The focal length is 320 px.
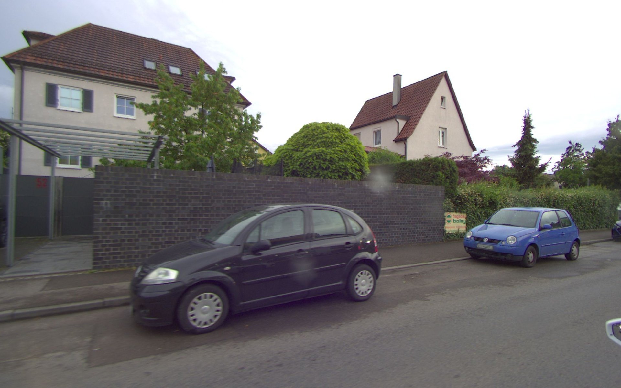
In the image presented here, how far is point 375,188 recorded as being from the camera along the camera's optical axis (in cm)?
986

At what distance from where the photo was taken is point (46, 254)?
6.96 m

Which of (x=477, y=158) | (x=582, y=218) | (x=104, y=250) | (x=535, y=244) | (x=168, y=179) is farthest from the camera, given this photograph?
(x=582, y=218)

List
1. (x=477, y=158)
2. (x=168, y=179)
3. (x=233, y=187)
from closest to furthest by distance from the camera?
(x=168, y=179)
(x=233, y=187)
(x=477, y=158)

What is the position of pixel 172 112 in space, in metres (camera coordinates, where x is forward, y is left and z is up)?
(14.32, 6.32, 3.64)

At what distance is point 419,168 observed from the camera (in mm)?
12092

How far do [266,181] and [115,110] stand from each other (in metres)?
14.2

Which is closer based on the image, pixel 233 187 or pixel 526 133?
pixel 233 187

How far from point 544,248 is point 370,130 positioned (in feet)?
58.6

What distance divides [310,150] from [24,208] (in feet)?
29.6

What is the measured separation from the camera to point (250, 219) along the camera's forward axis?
14.0ft

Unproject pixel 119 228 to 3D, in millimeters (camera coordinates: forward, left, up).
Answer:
(6414, 3897, -623)

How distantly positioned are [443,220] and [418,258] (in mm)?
4053

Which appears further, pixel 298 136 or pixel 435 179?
pixel 435 179

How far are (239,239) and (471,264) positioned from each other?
6.36 metres

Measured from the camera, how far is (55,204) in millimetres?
10265

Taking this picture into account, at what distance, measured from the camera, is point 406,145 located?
868 inches

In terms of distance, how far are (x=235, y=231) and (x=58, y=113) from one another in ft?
57.7

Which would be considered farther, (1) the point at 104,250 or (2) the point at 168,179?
(2) the point at 168,179

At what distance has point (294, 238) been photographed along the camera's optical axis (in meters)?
4.49

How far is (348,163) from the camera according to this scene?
10266 millimetres

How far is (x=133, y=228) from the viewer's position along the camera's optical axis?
648 cm

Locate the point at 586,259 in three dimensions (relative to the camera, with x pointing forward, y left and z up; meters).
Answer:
(8.61, -7.40, -1.63)
